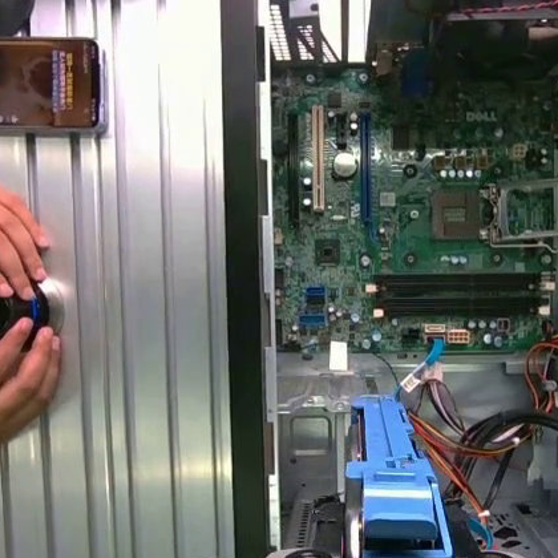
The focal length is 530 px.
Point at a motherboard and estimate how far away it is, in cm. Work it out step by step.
Pixel: (436, 199)
Opposite edges: (419, 98), (419, 348)
Size in pixels = 348 - 98 = 250 px
Real size ≈ 21.2 cm
Depth = focal length × real size / size in pixels = 530 × 21.2 / 250 = 44.9 cm
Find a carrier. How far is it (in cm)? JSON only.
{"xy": [397, 512], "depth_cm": 12.0}
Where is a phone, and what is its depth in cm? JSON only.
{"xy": [11, 84], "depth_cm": 44.7}
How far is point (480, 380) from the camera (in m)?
0.471
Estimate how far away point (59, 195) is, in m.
0.466
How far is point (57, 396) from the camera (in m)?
0.477
